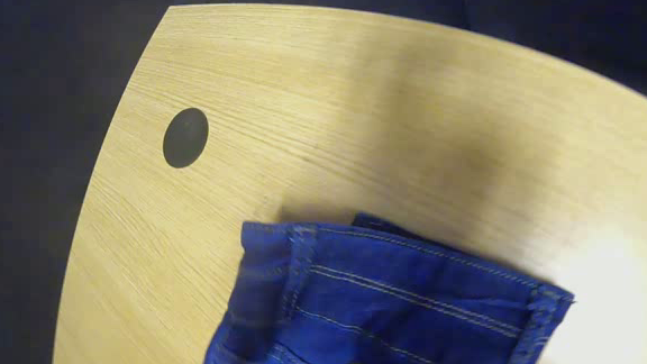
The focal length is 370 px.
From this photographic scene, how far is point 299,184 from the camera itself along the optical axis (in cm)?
21.8

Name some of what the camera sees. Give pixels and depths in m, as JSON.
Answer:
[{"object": "table", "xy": [399, 100], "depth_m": 0.200}, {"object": "jeans", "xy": [376, 302], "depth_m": 0.169}]

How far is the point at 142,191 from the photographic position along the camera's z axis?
28.9cm

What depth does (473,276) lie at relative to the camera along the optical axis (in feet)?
0.511

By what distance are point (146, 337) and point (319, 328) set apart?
0.183 meters

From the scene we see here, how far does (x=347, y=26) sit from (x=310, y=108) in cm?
7.4

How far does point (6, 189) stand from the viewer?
0.231 m

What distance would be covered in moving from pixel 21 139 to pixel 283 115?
0.236 meters

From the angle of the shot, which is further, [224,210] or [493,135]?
[224,210]

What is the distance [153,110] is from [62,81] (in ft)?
0.314

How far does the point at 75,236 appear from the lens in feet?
1.103

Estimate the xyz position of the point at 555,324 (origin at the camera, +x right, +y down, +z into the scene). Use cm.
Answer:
(11.3, 6.9, 13.0)

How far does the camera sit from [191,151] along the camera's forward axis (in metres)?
0.266

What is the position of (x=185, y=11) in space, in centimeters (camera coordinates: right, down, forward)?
(-13.4, -20.8, 31.8)

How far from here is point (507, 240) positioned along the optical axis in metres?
0.158

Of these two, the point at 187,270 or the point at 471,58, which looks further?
the point at 187,270

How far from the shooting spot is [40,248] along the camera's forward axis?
293 millimetres
